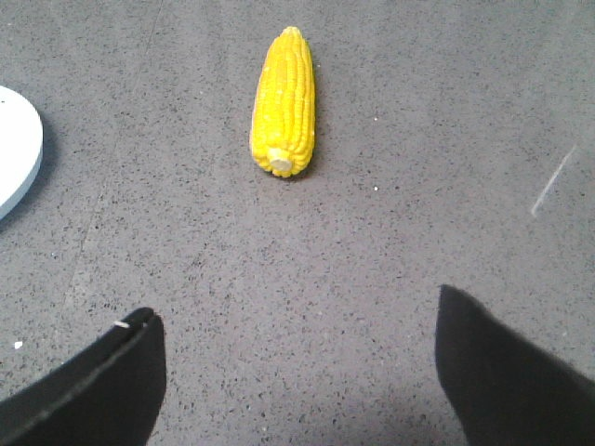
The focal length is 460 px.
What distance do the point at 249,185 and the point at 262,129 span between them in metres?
0.048

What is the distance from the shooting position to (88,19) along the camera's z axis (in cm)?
50.4

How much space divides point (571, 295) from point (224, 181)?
269 mm

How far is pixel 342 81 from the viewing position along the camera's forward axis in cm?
45.3

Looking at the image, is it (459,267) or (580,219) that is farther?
(580,219)

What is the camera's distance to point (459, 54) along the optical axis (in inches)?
18.97

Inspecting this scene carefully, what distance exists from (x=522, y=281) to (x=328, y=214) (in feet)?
0.481

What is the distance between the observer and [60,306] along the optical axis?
1.014 feet

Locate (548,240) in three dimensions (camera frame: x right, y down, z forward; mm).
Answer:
(191, 21, 348)

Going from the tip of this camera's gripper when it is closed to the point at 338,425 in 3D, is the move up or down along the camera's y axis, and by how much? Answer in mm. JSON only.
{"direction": "down", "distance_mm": 93}

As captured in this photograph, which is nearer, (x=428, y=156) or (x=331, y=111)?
(x=428, y=156)

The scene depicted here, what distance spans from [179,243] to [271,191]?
0.084 metres

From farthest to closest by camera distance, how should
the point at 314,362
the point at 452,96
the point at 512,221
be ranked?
the point at 452,96 → the point at 512,221 → the point at 314,362

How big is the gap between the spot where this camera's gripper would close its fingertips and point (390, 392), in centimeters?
19.0

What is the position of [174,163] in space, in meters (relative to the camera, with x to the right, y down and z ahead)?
(-0.101, -0.040, 0.385)

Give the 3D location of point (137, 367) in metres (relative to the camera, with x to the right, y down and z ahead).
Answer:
(-0.033, 0.033, 0.098)

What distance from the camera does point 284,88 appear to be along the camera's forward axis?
37.4cm

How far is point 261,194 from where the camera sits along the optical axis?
36.8 centimetres

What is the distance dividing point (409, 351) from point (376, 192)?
13.0 cm

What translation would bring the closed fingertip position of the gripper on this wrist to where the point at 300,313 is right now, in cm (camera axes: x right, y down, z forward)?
(0.1, 3.7, 19.3)

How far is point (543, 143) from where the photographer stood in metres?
0.408

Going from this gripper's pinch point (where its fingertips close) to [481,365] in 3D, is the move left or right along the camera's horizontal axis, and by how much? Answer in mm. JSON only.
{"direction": "right", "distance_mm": 35}

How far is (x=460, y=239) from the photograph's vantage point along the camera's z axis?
347 mm

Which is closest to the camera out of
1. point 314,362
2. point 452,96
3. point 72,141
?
point 314,362

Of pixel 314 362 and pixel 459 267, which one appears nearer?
pixel 314 362

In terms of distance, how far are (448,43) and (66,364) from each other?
50.1cm

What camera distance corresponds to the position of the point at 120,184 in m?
0.371
